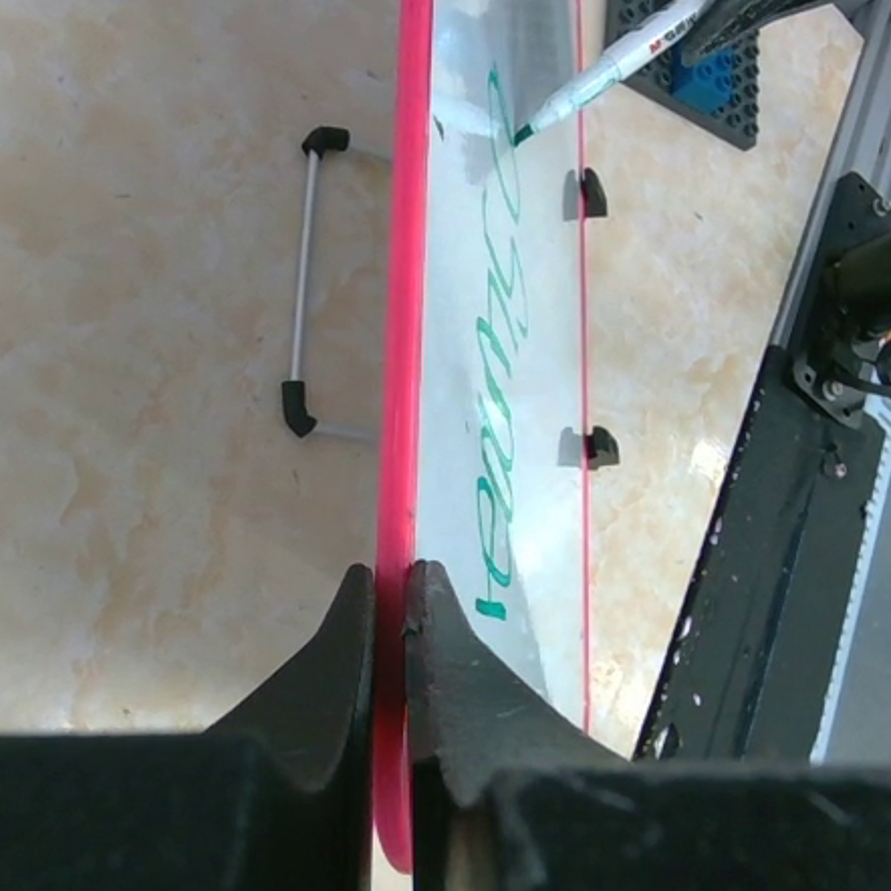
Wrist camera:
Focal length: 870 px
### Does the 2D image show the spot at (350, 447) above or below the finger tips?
above

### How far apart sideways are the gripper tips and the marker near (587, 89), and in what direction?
0.057 m to the right

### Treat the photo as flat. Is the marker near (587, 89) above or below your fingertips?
above

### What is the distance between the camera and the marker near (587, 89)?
0.260 m

